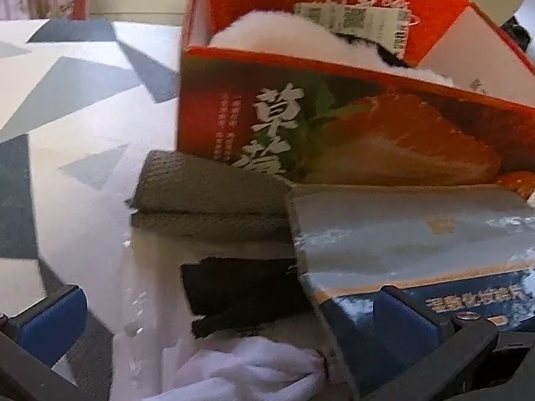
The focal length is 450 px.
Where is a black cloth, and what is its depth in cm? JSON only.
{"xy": [237, 289], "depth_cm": 22.7}
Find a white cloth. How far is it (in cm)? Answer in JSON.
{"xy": [249, 379], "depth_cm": 19.4}
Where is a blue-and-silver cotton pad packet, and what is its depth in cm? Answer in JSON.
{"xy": [428, 248], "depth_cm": 22.6}
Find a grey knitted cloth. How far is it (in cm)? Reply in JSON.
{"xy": [201, 200], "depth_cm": 28.4}
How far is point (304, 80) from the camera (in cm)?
25.5
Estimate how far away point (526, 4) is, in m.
1.030
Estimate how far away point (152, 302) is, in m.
0.256
